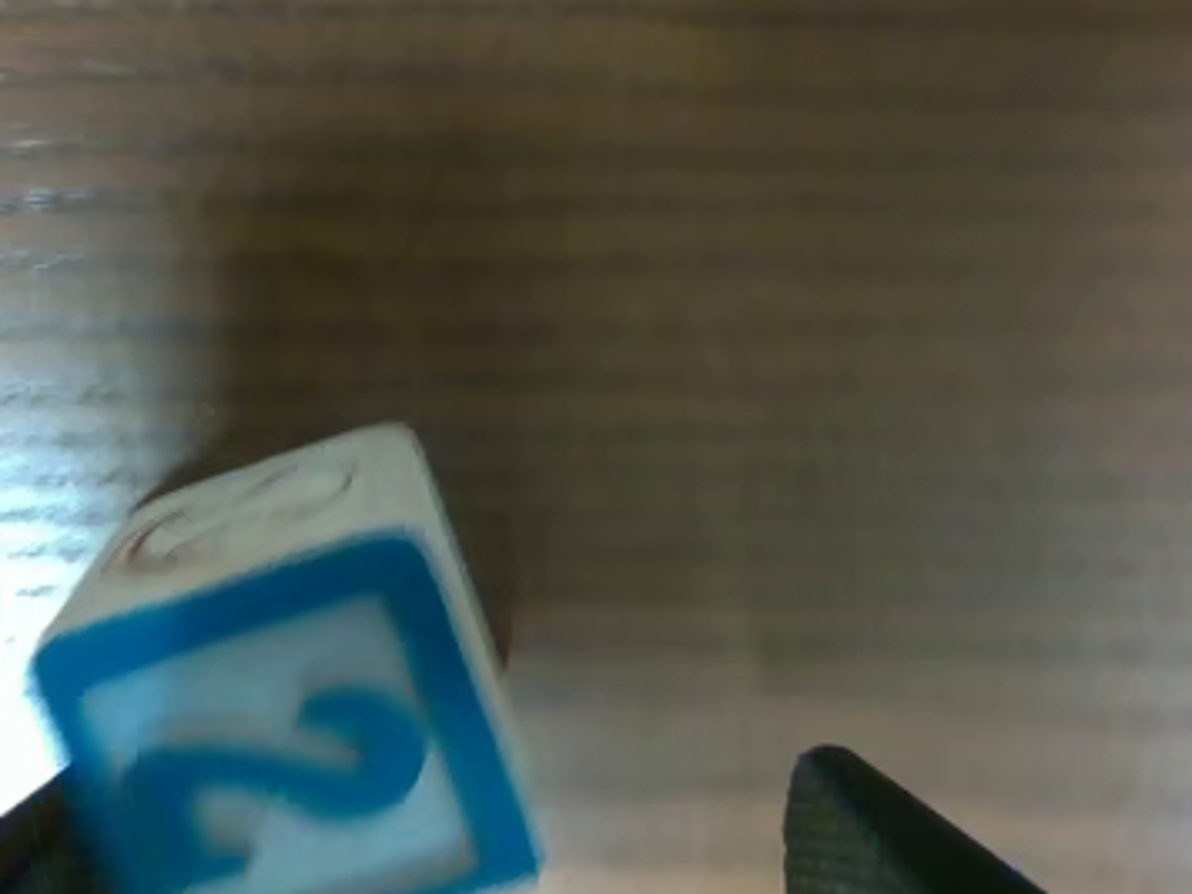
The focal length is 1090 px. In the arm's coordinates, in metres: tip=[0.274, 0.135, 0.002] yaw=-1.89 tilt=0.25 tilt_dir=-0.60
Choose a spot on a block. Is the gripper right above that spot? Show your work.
Block: pixel (269, 691)
Spot straight below the gripper: (446, 836)
Gap right in the image ≈ -0.013 m
Gap up in the image ≈ 0.021 m
Image right, in the arm's axes = (cos(yaw), sin(yaw)) = (cos(-1.89), sin(-1.89)) = (-0.314, -0.949)
Image up, in the arm's axes = (-sin(yaw), cos(yaw)) = (0.949, -0.314)
Move = gap right * image right + gap up * image up = -0.013 * (-0.314, -0.949) + 0.021 * (0.949, -0.314) = (0.024, 0.006) m
Goal = tip + move = (0.274, 0.135) + (0.024, 0.006) = (0.298, 0.141) m
Distance to move = sqrt(0.024^2 + 0.006^2) = 0.025 m
Lined up (within 0.02 m)? 0.025 >= 0.02, so no
